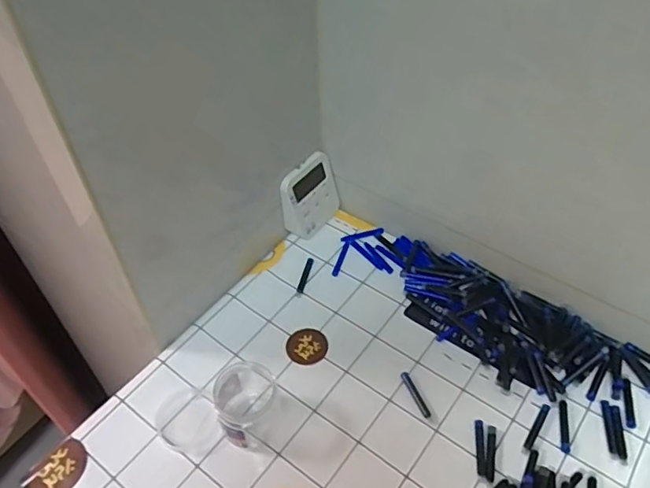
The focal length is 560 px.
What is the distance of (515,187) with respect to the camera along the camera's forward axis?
0.534 metres

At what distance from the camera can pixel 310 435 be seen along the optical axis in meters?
0.483

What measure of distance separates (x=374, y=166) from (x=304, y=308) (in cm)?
17.7

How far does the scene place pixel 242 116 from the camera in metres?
0.543

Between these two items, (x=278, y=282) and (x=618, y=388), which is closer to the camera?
(x=618, y=388)

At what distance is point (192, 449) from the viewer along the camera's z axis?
1.549 feet

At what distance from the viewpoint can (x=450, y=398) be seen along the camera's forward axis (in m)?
0.503

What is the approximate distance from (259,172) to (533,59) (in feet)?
0.938

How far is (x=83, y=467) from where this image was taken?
46.0 centimetres

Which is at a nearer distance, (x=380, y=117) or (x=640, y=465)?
(x=640, y=465)

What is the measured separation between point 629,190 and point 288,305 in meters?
0.330

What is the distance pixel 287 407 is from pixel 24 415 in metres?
0.761

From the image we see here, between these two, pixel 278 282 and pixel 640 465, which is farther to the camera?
pixel 278 282

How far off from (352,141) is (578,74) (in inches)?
9.68

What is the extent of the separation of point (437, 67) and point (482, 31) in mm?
54

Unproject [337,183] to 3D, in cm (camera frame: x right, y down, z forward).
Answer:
(1.4, -7.1, 65.6)

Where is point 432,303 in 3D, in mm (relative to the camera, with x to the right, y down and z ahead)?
(111, 61, 574)

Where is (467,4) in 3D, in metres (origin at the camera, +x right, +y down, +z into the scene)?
(0.122, -0.204, 0.475)

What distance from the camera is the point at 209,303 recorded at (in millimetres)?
578

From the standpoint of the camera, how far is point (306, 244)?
0.636 metres

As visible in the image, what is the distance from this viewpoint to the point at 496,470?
45.6 centimetres
